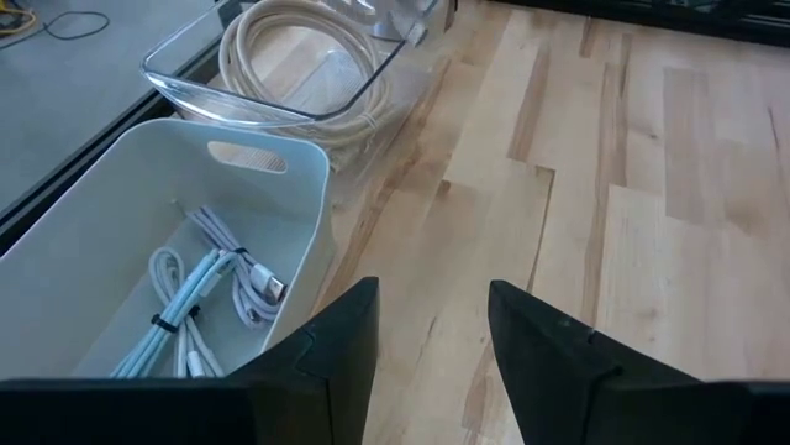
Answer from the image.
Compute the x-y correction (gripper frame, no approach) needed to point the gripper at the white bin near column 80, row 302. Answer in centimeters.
left: 20.1 cm, down: 6.9 cm

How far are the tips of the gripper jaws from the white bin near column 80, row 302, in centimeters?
24.0 cm

